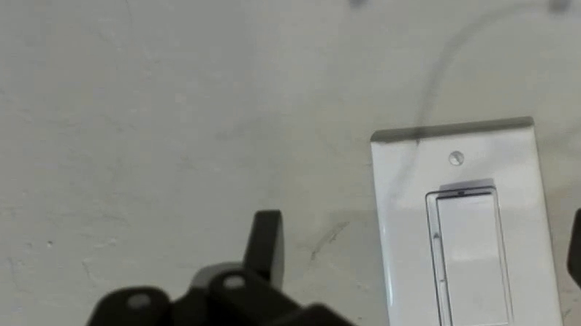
| measured depth of the switch @ 473,257 (mm) | 240 |
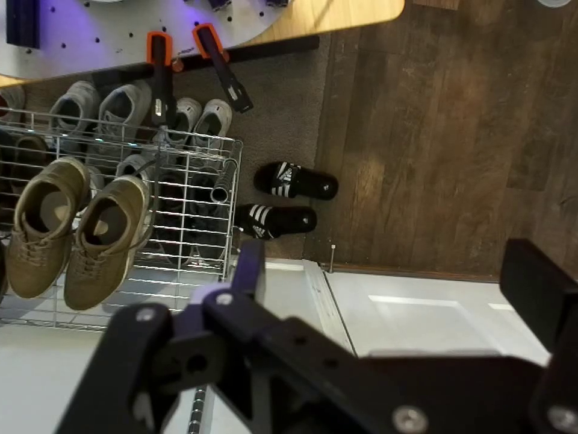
| measured depth of the spot at pixel 509,205 (mm) | 1670 |
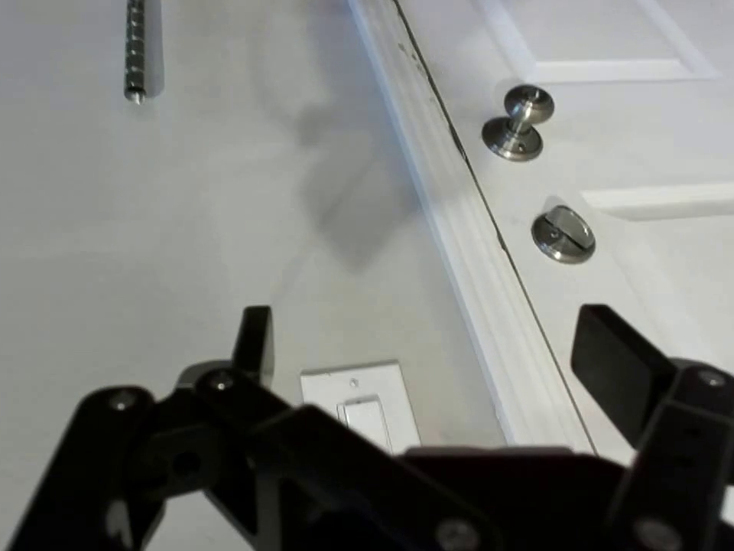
| measured depth of the spot at pixel 417,232 (mm) | 523 |
